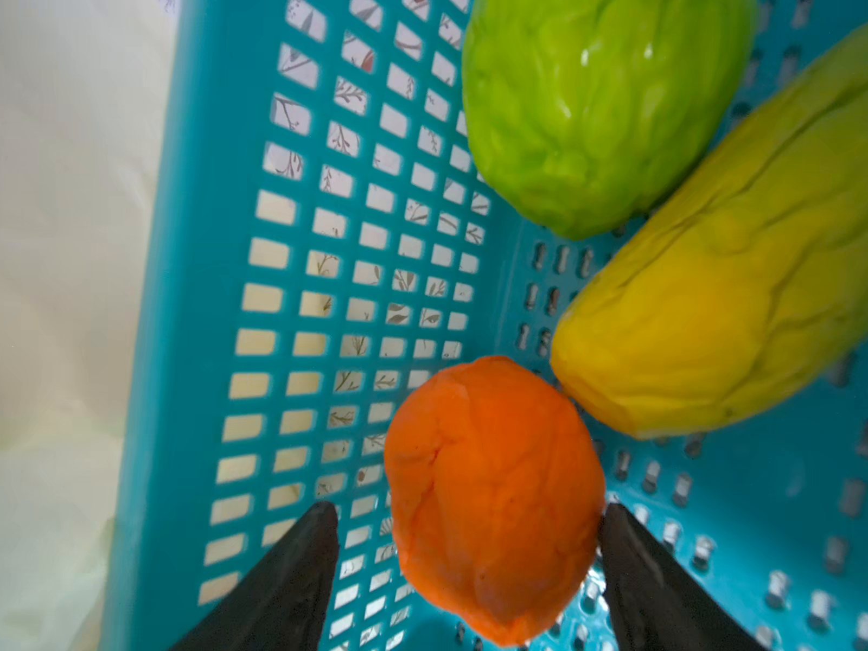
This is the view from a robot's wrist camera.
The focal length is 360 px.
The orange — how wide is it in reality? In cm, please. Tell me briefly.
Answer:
6.4 centimeters, roughly.
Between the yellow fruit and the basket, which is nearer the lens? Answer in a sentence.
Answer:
The yellow fruit is closer to the camera.
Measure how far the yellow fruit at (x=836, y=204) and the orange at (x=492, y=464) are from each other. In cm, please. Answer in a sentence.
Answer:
It comes to 8.2 centimeters.
